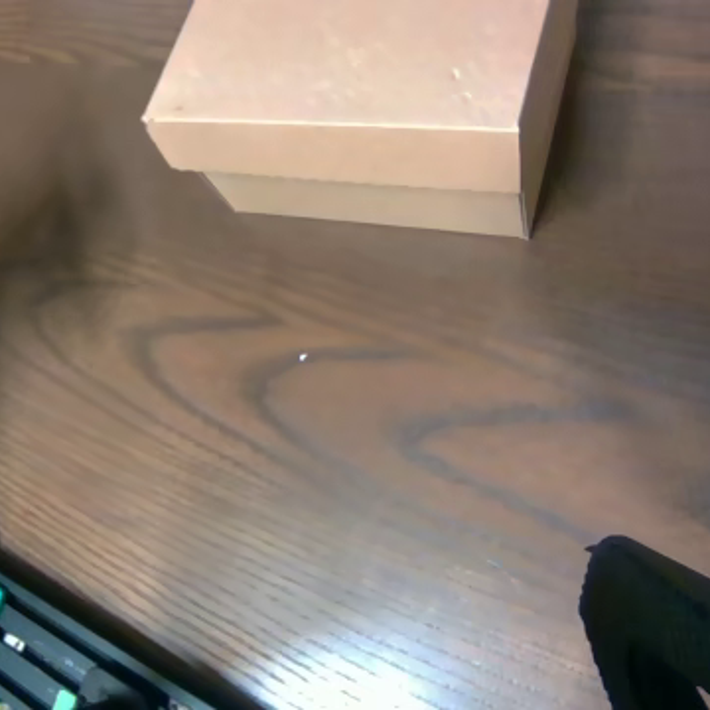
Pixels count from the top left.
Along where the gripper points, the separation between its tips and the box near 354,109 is 9.5 in.
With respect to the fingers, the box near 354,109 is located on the right.
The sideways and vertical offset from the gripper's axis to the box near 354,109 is 1.3 in right and 2.0 in up.
